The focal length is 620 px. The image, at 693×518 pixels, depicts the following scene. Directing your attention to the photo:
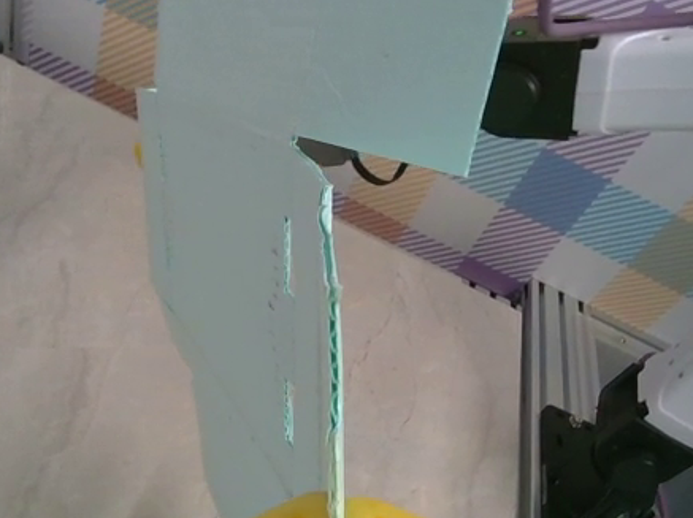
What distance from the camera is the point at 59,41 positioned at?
77.6 centimetres

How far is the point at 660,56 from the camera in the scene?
345 millimetres

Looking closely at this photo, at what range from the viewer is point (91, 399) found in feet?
1.52

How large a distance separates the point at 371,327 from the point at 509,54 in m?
0.34

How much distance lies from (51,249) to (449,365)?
1.316 ft

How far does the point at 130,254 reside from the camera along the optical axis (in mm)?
582

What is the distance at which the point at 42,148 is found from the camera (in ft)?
2.09

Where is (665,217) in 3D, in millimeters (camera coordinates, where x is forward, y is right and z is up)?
(736, 373, 48)

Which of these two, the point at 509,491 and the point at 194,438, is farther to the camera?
the point at 509,491

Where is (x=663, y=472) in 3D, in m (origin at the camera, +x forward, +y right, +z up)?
(0.480, 0.249, -0.168)

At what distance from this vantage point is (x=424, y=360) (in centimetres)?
63.5

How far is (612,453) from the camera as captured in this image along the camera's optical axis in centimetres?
49.8

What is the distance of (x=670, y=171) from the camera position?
704mm

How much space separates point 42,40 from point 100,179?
0.27 m

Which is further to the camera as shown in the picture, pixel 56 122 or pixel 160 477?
pixel 56 122

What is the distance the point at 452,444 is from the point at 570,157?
0.36 meters

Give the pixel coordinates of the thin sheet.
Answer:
(297, 152)

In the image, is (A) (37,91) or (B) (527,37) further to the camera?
(A) (37,91)
